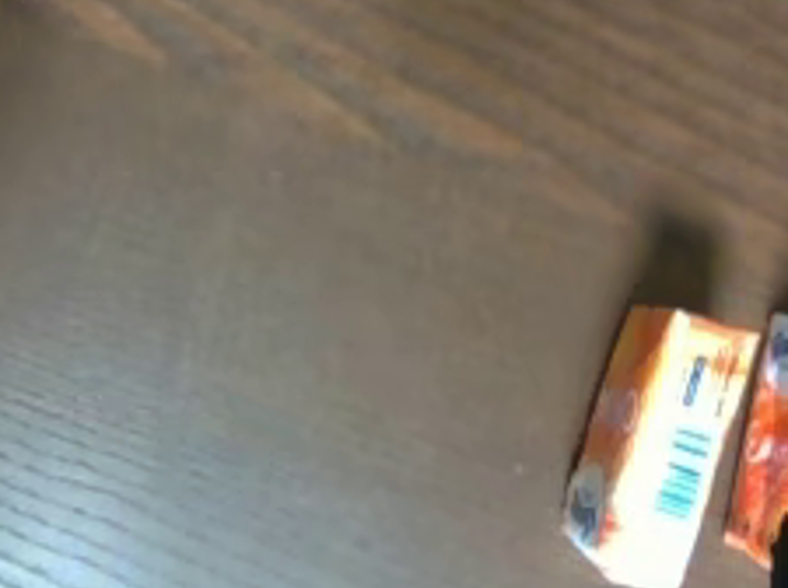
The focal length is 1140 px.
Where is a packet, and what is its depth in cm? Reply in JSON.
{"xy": [674, 379], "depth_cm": 30.8}
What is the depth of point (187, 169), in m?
0.365
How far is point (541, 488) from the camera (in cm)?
35.5
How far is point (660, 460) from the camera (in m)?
0.305
